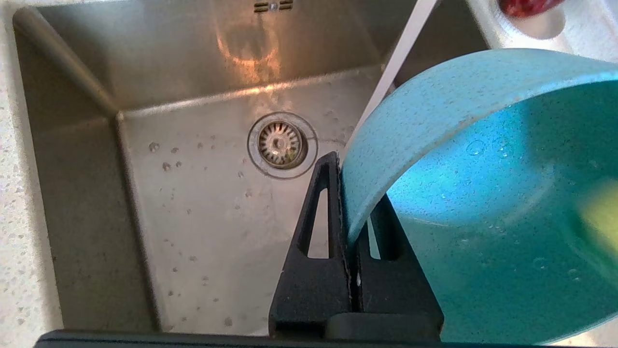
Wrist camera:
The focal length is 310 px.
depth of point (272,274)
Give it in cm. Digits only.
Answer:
46.3
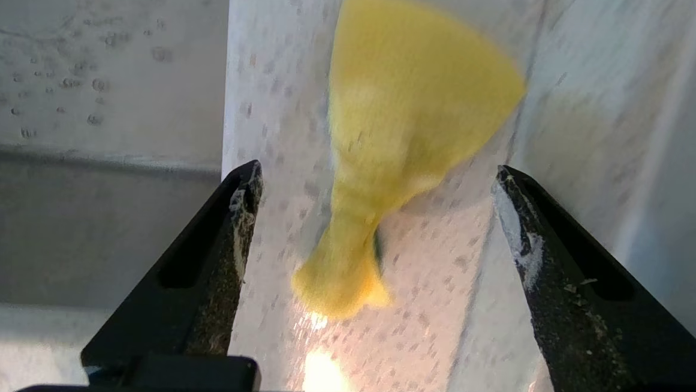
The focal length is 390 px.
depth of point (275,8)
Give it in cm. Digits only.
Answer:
13.6
